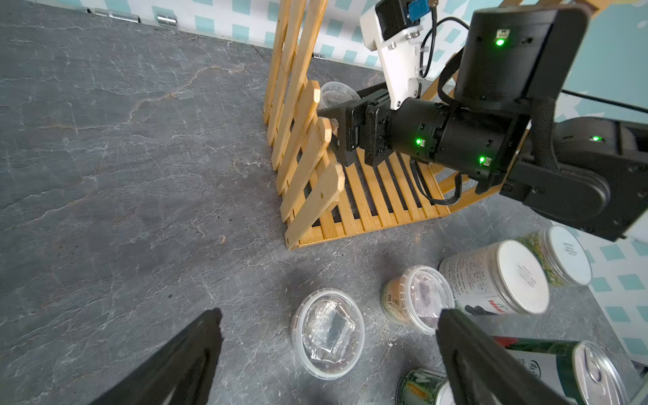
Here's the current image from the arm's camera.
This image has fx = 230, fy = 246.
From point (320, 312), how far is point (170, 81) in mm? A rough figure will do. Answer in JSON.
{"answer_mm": 352}

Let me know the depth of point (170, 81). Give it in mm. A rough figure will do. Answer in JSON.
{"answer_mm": 321}

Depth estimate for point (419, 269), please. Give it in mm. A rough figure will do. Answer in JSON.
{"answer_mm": 265}

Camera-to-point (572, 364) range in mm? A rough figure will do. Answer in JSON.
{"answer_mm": 221}

